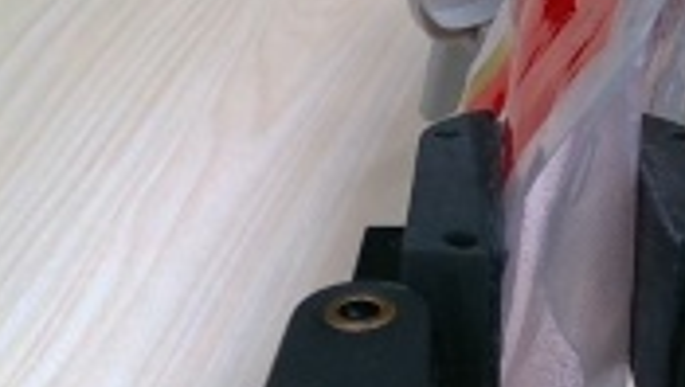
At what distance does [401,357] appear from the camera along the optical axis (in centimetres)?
6.9

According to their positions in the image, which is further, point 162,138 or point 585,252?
point 162,138

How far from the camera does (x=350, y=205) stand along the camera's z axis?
37.7 centimetres

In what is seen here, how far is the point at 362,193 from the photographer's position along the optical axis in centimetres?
38.0

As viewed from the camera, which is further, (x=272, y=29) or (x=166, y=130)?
(x=272, y=29)

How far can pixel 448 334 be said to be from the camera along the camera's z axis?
0.267 feet

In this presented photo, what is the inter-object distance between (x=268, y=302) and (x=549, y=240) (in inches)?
10.48

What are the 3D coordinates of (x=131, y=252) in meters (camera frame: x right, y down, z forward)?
(-0.083, 0.024, 0.365)

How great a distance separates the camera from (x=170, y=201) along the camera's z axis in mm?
378

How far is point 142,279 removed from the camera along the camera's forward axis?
1.174 feet

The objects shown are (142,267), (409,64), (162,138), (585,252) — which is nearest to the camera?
(585,252)

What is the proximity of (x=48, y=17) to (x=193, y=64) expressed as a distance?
0.07m

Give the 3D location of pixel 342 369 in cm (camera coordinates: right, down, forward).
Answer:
(0.0, 1.4, 6.8)

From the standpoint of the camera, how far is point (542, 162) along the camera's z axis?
0.10m

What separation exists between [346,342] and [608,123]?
0.138ft

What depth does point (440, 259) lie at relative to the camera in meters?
0.08

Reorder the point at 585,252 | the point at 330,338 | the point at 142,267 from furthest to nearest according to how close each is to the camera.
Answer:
the point at 142,267 → the point at 585,252 → the point at 330,338

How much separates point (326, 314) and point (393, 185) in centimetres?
30.8

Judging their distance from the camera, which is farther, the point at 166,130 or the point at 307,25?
the point at 307,25

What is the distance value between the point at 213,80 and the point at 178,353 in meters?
0.14

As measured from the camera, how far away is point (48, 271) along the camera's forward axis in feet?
1.18

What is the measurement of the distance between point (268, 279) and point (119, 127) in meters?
0.10

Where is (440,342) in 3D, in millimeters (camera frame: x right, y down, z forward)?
(10, 14, 82)
